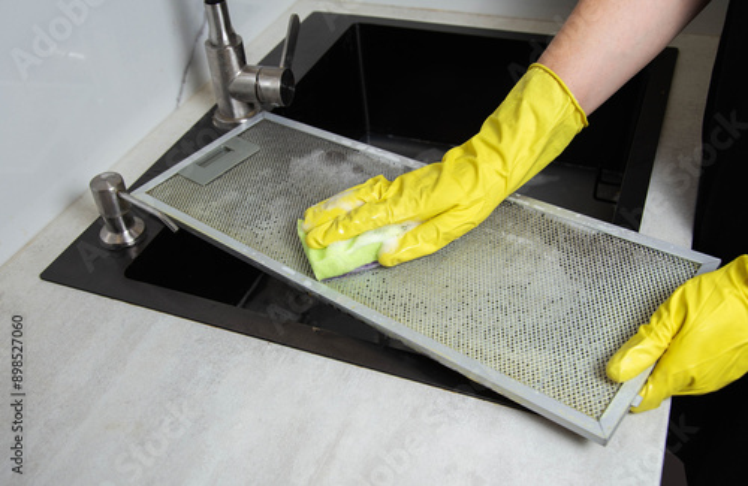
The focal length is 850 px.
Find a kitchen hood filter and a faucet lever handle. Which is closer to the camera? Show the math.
Kitchen hood filter: at (458, 293), depth ~ 69.2 cm
Faucet lever handle: at (290, 42), depth ~ 85.1 cm
Depths: 69.2 < 85.1
Closer to the camera: kitchen hood filter
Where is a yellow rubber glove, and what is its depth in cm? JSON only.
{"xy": [457, 175], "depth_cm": 74.0}
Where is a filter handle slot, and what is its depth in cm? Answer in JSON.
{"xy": [219, 160], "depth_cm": 82.4}
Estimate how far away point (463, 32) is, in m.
1.003
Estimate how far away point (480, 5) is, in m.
1.063
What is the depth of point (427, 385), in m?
0.672
